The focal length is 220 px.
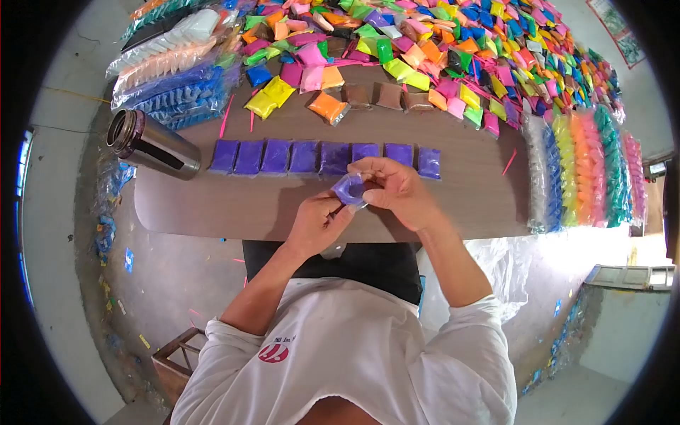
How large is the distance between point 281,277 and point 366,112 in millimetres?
344

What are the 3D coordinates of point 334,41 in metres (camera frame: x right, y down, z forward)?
(-0.040, -0.402, 0.407)

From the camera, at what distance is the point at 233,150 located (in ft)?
1.209

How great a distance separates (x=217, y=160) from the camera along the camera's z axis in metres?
0.365

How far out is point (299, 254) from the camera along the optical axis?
1.063ft

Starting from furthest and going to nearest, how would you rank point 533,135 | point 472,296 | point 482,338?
point 533,135 > point 472,296 > point 482,338

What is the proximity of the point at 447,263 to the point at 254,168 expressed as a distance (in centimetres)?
37.6

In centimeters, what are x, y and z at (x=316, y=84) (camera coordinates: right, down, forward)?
(-6.9, -25.0, 38.0)

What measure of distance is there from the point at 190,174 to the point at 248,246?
220mm

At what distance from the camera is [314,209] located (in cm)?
31.6

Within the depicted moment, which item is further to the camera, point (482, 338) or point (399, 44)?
point (399, 44)

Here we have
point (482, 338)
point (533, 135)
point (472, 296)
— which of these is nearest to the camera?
point (482, 338)

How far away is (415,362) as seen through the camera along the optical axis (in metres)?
0.214

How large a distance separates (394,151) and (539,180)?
0.378m

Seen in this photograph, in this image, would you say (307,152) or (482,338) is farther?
(307,152)

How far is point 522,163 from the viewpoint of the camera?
0.447 meters

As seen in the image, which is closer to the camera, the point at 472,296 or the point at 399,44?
the point at 472,296

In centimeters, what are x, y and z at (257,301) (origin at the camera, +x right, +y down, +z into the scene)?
(-15.0, 15.0, 30.6)

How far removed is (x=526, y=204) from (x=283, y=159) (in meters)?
0.593

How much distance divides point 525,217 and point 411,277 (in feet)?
1.127

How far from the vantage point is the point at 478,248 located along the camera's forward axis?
0.543 metres

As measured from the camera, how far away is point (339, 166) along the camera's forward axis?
0.386 metres

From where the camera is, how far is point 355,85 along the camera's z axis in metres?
0.398
